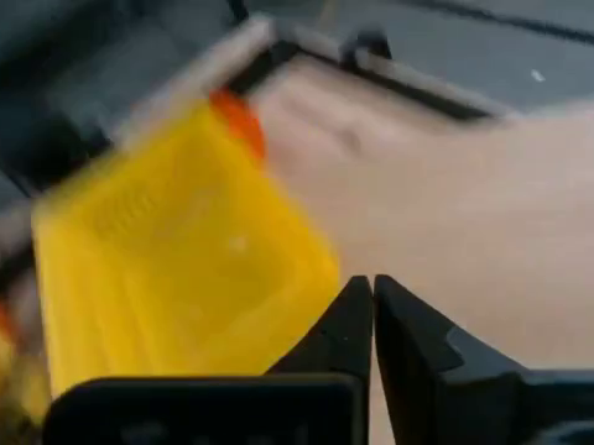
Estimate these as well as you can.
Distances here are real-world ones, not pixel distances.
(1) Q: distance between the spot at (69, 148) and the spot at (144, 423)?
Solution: 54.4 cm
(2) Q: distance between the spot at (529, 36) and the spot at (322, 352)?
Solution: 216.9 cm
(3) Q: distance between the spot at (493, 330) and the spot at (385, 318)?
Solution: 11.7 cm
